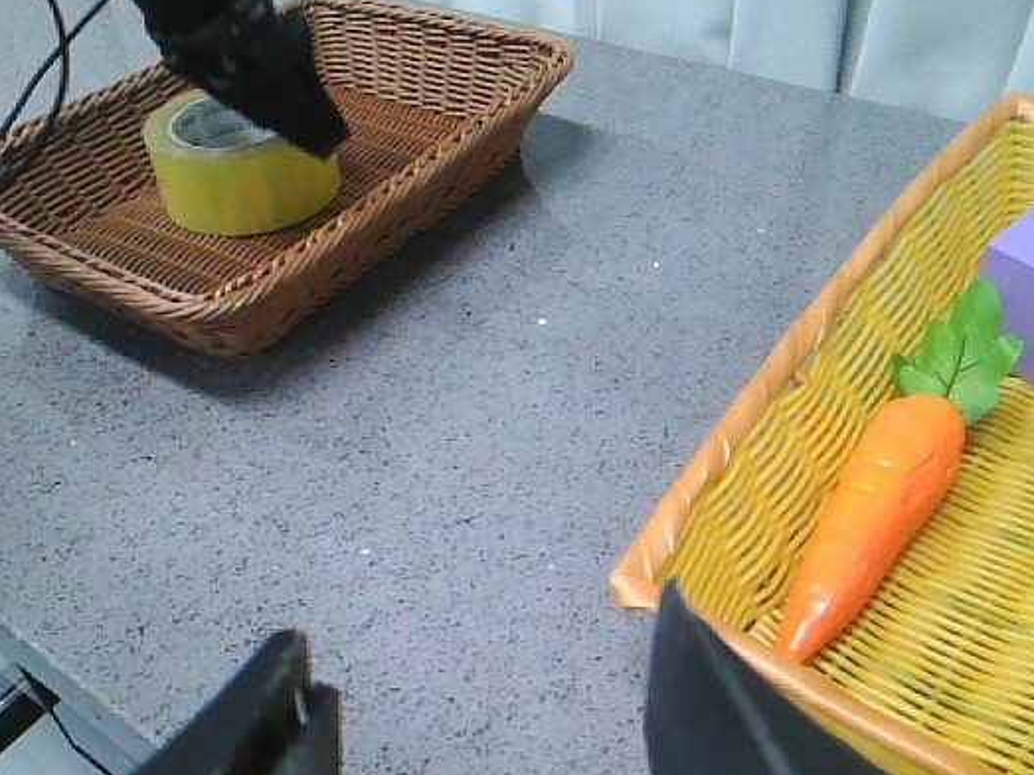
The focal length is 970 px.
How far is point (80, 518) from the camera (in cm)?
44.2
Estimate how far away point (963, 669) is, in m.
0.353
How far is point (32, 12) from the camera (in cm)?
91.7
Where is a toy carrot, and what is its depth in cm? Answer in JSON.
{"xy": [900, 469], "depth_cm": 38.0}
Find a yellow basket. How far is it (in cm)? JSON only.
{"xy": [967, 679], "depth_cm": 35.1}
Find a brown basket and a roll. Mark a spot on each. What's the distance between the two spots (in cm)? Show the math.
Brown basket: at (439, 93), depth ≈ 68.8 cm
Roll: at (232, 178), depth ≈ 55.4 cm
Gap in the image plane ≈ 14.8 cm
Depth gap = 68.8 - 55.4 = 13.4 cm
Distance = √(gap in the image plane² + depth gap²) = √(14.8² + 13.4²) = 20.0 cm
